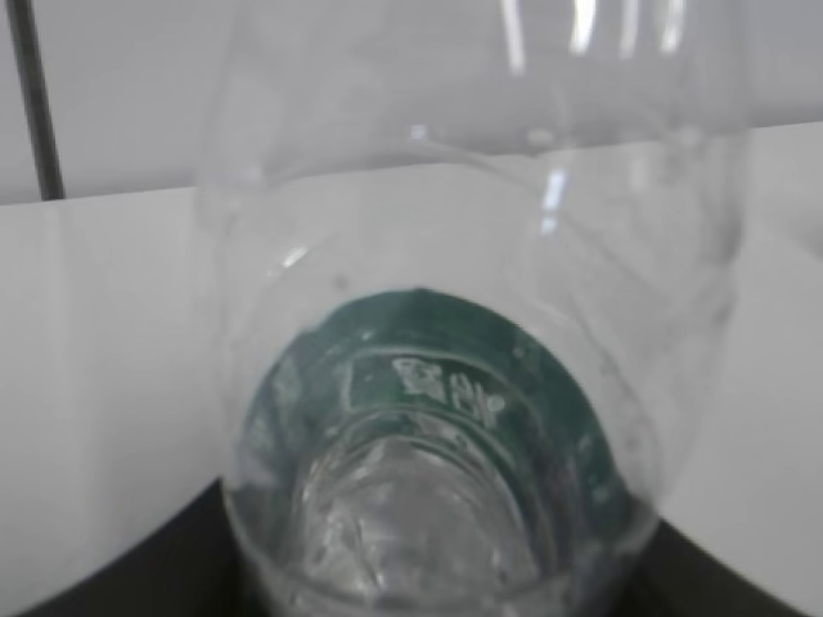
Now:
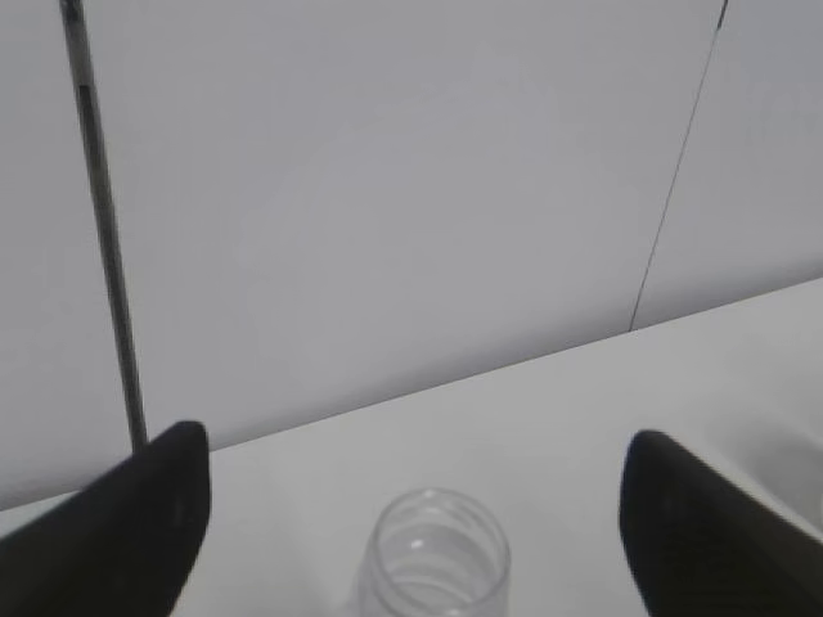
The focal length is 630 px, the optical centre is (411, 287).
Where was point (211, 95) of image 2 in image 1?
out of view
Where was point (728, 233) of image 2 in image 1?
[789, 39]
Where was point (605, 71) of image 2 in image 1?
out of view
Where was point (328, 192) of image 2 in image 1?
out of view
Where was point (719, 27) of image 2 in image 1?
out of view
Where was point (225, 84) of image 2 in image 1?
out of view
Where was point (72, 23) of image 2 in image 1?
out of view
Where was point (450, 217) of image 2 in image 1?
out of view
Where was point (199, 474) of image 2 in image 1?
on the gripper
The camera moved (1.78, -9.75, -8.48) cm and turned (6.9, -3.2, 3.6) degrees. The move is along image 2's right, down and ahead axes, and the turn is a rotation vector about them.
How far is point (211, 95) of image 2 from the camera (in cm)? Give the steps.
Same point in image 1: out of view, so can't triangulate
Depth: about 27.5 cm
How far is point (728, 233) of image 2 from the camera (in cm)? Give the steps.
Same point in image 1: (789, 39)
Lens distortion: small
Corrected for the turn = (789, 39) rotated by (-6.9, 3.2, -3.6) degrees = (807, 92)
Parallax in y = 92 - 233 = -141 px
Pixels from centre = 92 - 287 = -195 px
Depth = (focal length * move down - pixels from centre * move ahead) / parallax = (630 * (-9.75) - (-195) * (-8.48)) / (-141) = (-6142.5 - 1653.6) / (-141) = -7796.1 / (-141) = 55.3 cm
